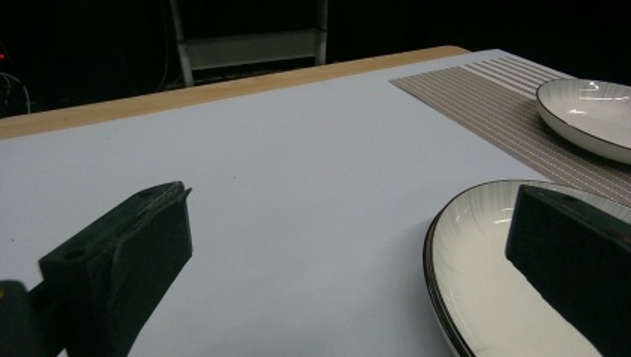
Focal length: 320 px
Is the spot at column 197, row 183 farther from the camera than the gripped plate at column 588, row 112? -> No.
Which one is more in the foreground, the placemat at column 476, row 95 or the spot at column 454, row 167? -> spot at column 454, row 167
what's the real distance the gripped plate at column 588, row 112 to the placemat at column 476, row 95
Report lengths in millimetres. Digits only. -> 141
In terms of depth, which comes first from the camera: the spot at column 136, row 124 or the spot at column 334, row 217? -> spot at column 334, row 217
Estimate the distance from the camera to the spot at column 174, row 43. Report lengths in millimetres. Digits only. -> 1488
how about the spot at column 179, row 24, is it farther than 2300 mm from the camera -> No.
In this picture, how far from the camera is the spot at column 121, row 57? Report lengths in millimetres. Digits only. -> 1374
